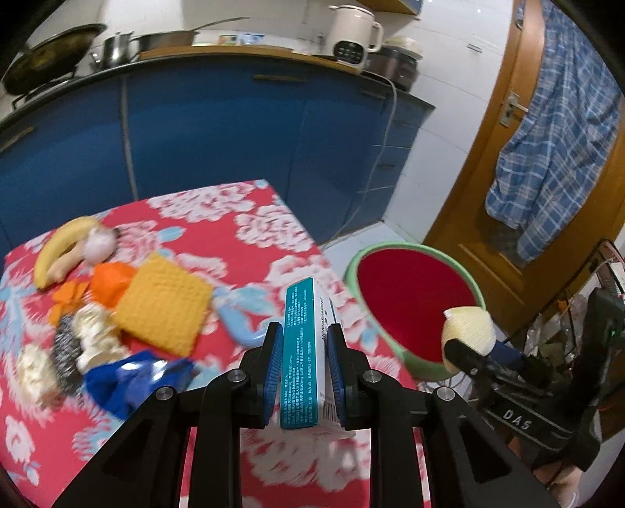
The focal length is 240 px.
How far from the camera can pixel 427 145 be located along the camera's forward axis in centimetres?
101.7

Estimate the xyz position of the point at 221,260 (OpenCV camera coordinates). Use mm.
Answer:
(-104, -9, 276)

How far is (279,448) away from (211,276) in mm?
191

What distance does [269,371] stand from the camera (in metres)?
0.082

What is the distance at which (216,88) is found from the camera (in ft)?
1.294

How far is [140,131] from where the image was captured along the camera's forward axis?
0.351 meters

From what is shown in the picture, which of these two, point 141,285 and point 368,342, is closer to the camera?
point 141,285

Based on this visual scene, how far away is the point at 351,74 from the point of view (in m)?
0.560

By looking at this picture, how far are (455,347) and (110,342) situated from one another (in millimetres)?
280

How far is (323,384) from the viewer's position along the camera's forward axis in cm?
9.2

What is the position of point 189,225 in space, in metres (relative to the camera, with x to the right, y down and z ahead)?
(-0.167, -0.059, 0.309)

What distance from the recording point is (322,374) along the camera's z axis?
9.5cm

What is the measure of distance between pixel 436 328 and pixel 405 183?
40.23 inches

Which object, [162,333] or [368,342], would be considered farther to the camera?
[368,342]

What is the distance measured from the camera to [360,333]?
242 mm

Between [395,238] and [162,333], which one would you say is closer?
[162,333]

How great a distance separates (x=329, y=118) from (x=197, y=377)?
2.457 ft

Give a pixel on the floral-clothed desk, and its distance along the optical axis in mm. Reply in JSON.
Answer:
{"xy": [234, 242], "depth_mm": 302}
